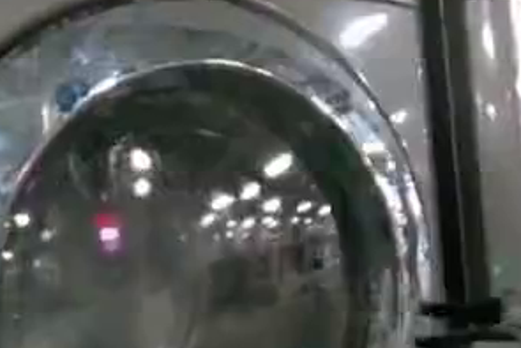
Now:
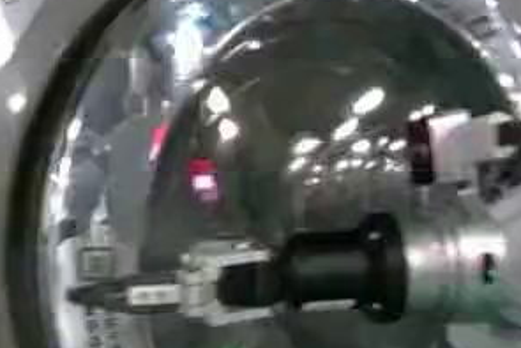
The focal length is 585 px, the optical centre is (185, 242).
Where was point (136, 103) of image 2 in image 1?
[1, 153]
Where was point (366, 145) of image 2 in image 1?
[232, 203]
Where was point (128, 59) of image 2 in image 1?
out of view
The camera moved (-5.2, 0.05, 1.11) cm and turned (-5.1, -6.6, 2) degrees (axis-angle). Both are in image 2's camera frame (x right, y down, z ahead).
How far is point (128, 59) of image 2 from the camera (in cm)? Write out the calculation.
Match in image 1: out of view, so can't triangulate
Depth ≈ 44.1 cm
